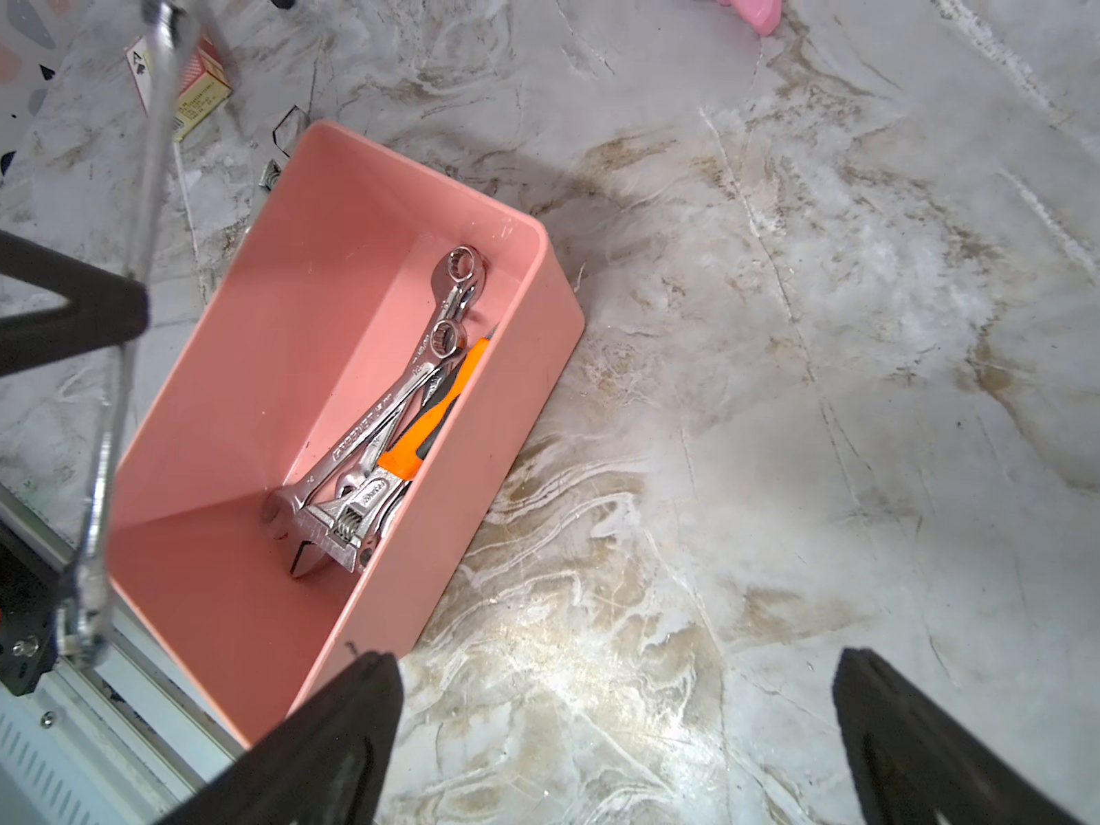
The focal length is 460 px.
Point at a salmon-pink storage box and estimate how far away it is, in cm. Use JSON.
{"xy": [320, 311], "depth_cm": 27.5}
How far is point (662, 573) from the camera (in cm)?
23.8
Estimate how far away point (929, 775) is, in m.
0.070
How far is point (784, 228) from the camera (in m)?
0.252
